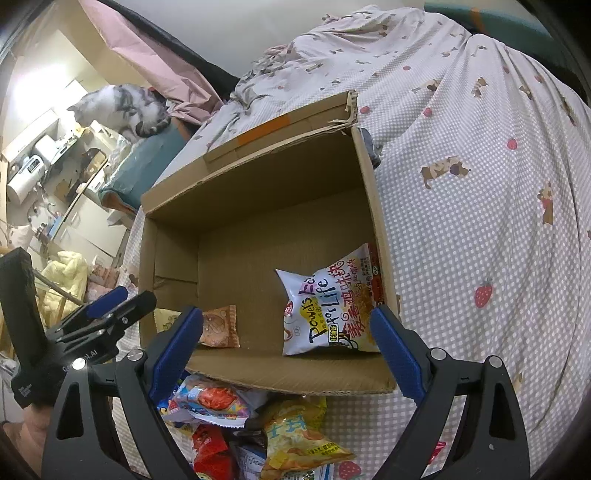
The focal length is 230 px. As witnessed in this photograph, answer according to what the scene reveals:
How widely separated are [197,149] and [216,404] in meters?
0.652

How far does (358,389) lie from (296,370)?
0.071 metres

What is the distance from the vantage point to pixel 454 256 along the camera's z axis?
0.184 meters

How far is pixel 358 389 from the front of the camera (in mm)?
113

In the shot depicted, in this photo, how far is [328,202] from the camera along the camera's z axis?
0.251 metres

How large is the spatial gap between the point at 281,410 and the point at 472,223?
0.264 m

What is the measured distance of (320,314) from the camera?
0.195 meters

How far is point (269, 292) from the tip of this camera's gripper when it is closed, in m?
0.139

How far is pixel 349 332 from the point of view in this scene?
177 mm

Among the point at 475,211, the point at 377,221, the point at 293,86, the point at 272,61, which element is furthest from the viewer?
the point at 272,61

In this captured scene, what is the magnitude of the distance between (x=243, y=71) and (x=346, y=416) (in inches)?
58.17

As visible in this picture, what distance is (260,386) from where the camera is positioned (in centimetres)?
14.2

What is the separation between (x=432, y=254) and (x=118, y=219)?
42.35 inches

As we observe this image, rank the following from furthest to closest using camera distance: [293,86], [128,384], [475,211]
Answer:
[293,86]
[475,211]
[128,384]

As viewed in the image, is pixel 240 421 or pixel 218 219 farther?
pixel 218 219

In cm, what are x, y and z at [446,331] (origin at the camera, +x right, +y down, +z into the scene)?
(14.6, 7.9, 15.8)

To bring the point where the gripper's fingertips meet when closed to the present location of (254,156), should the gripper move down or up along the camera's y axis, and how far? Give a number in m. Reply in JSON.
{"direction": "up", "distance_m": 0.112}

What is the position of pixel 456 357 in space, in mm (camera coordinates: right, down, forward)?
(149, 98, 138)

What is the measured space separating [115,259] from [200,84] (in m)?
2.147

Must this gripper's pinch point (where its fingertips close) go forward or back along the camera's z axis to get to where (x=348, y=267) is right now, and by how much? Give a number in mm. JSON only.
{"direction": "forward", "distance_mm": 62}

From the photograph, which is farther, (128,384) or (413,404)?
(413,404)

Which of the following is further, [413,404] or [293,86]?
[293,86]

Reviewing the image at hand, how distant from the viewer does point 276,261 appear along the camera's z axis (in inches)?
10.66

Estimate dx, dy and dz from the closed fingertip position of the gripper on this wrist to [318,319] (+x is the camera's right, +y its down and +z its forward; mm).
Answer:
(28, 31, 67)

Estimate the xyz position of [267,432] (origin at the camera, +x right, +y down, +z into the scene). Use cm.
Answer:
(-1.5, 15.2, 13.7)

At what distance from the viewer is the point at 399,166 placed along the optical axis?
0.904ft

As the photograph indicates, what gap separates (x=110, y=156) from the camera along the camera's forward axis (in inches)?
29.39
